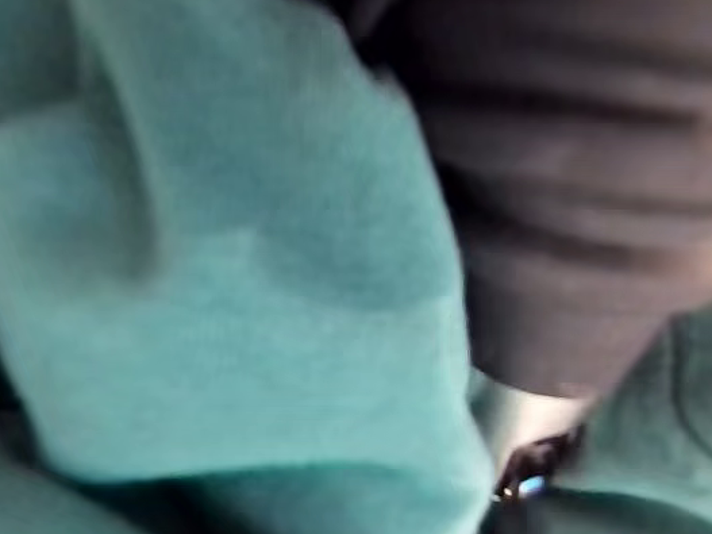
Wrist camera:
Looking at point (537, 225) and point (711, 333), the camera sits closer to point (537, 225).
Measured from the camera, point (320, 381) is 0.058 m away.
The actual distance between point (118, 54) and point (537, 225) is close to 0.063 m.
The distance between the camera and point (554, 231) comes out to 0.061 m.
The camera is separated from point (577, 245) by 0.059 m.
Judging by eye, point (631, 480) is 0.080 m from the camera.
